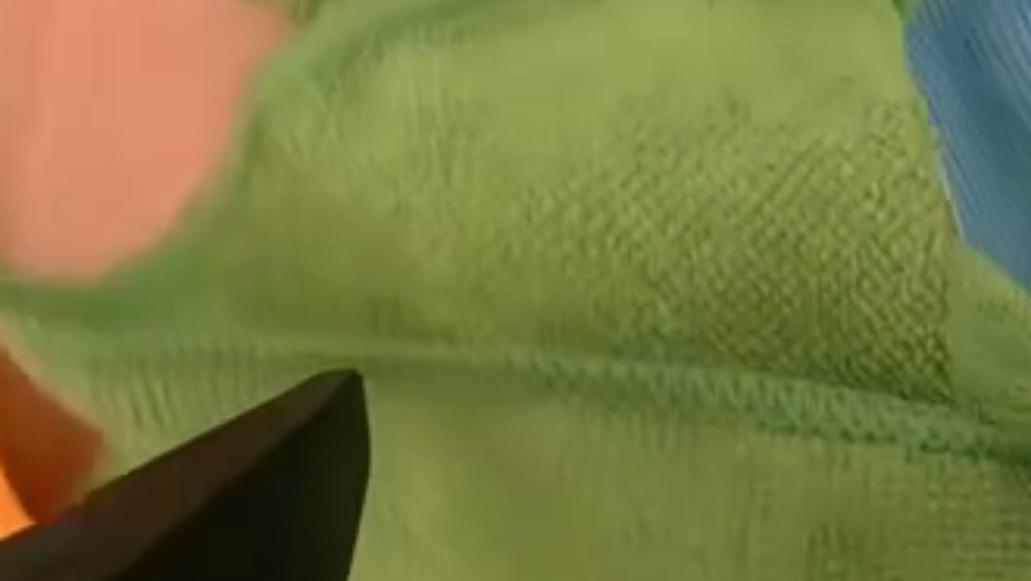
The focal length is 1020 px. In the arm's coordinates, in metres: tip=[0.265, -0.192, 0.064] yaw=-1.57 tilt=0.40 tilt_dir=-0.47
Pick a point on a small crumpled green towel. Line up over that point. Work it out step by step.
Small crumpled green towel: pixel (635, 270)
Where the gripper would land: (692, 416)
Offset right in the image ≈ -0.006 m
Offset up in the image ≈ 0.017 m
Image right, in the arm's axes = (cos(yaw), sin(yaw)) = (cos(-1.57), sin(-1.57)) = (0.001, -1.000)
Image up, in the arm's axes = (-sin(yaw), cos(yaw)) = (1.000, 0.001)
Move = offset right · image right + offset up · image up = -0.006 · (0.001, -1.000) + 0.017 · (1.000, 0.001) = (0.017, 0.006) m
New position = tip + move = (0.265, -0.192) + (0.017, 0.006) = (0.282, -0.186) m
Length of the move = √(0.017² + 0.006²) = 0.018 m
Already lined up (within 0.02 m)? 0.018 < 0.02, so yes
